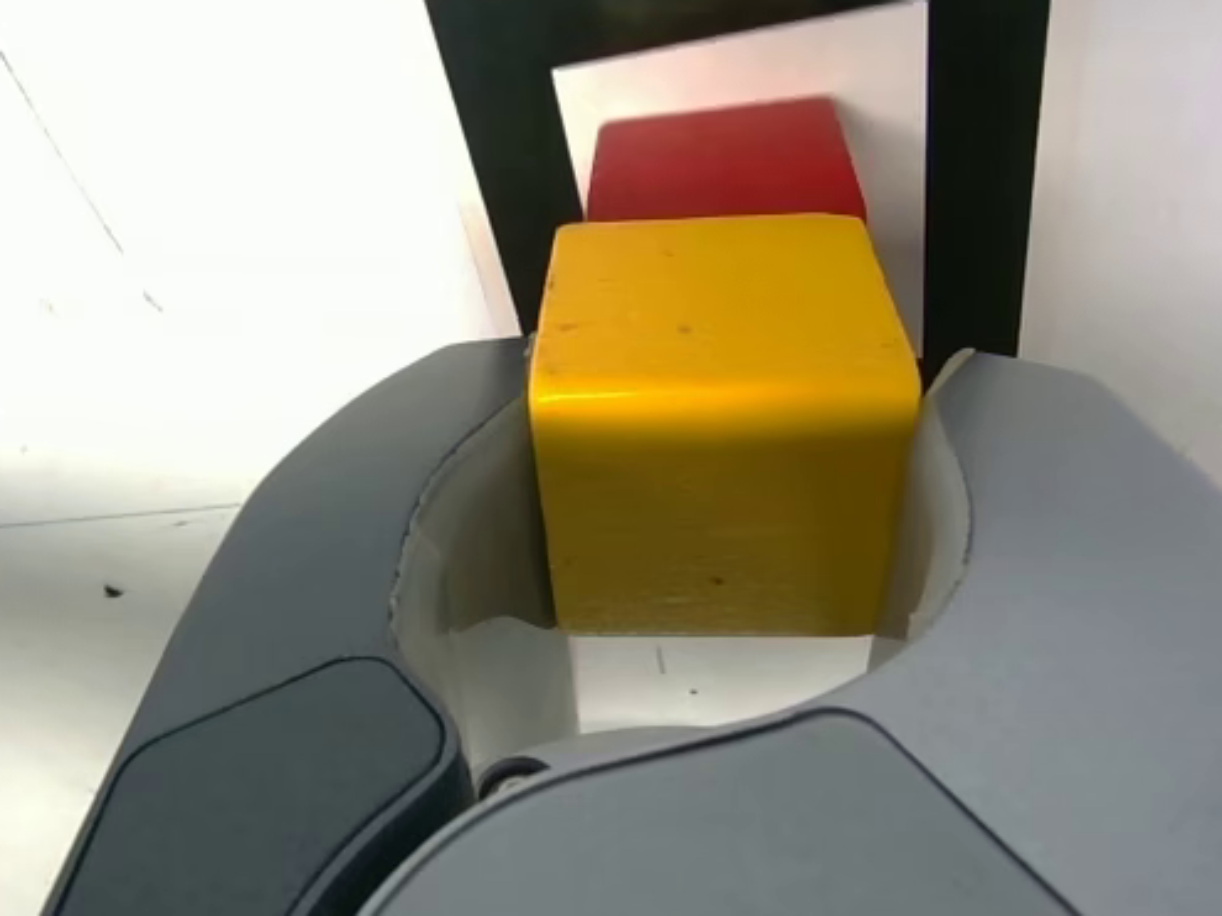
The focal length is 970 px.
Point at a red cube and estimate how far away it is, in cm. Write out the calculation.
Location: (722, 159)
Edge pixels: (593, 159), (852, 159)
Size in the image = 852 − 593 = 259 px
Actual size ≈ 4.2 cm
Depth = focal length × actual size / size in the image = 970 × 4.2 / 259 = 15.7 cm
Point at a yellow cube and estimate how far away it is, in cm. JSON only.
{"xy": [727, 416], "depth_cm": 9.6}
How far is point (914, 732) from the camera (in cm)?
6.1
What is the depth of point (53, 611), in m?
0.28
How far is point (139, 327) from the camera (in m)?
0.21
